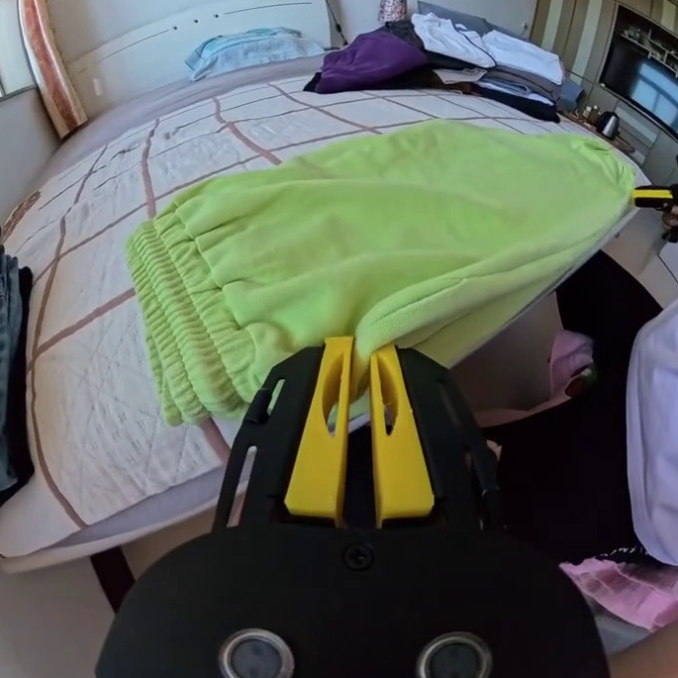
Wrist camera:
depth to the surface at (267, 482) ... 2.6 inches
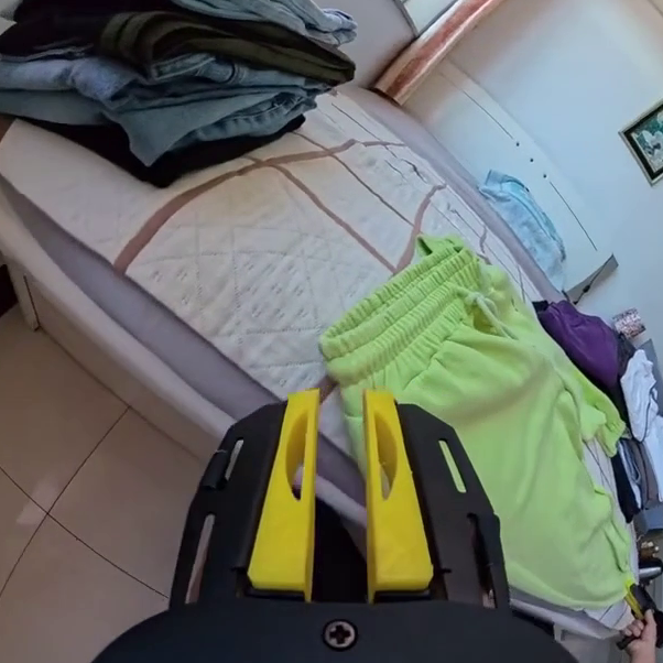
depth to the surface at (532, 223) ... 63.9 inches
